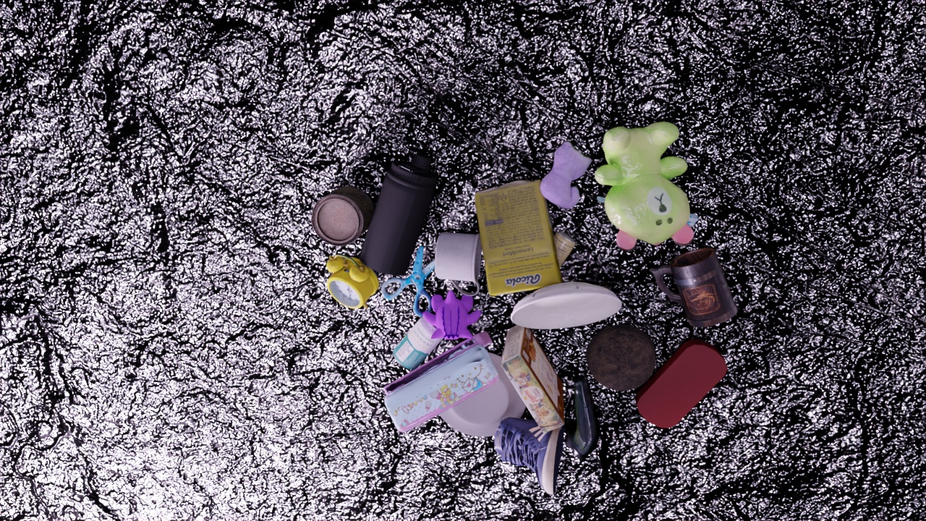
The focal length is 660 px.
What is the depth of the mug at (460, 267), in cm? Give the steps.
Opposite edges: (461, 233), (461, 292)
Physical size ≈ 10.2 cm
Size in the image = 292 − 233 = 59 px
Distance from the camera = focal length × physical size ÷ size in the image = 660 × 10.2 ÷ 59 = 114.1 cm
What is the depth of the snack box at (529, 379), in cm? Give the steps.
Opposite edges: (507, 332), (562, 425)
Physical size ≈ 18.5 cm
Size in the image = √((562 − 507)² + (425 − 332)²) = 108 px
Distance from the camera = focal length × physical size ÷ size in the image = 660 × 18.5 ÷ 108 = 113.1 cm
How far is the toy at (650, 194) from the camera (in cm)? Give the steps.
Opposite edges: (656, 122), (656, 245)
Physical size ≈ 19.4 cm
Size in the image = 245 − 122 = 123 px
Distance from the camera = focal length × physical size ÷ size in the image = 660 × 19.4 ÷ 123 = 104.1 cm
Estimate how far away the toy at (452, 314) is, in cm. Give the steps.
Opposite edges: (422, 313), (481, 313)
Physical size ≈ 10.2 cm
Size in the image = 481 − 422 = 59 px
Distance from the camera = focal length × physical size ÷ size in the image = 660 × 10.2 ÷ 59 = 114.1 cm
